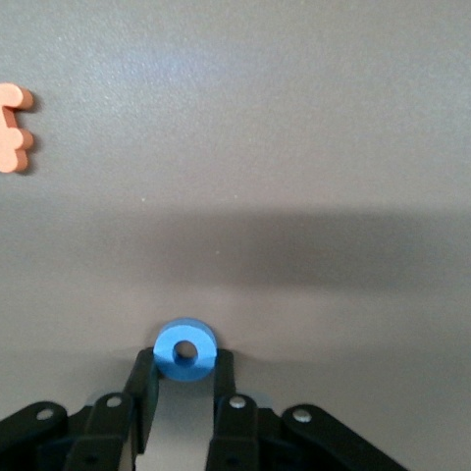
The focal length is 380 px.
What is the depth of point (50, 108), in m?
0.142
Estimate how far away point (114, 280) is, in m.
0.153
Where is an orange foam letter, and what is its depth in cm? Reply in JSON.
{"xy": [4, 141], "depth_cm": 13.8}
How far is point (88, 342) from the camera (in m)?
0.159
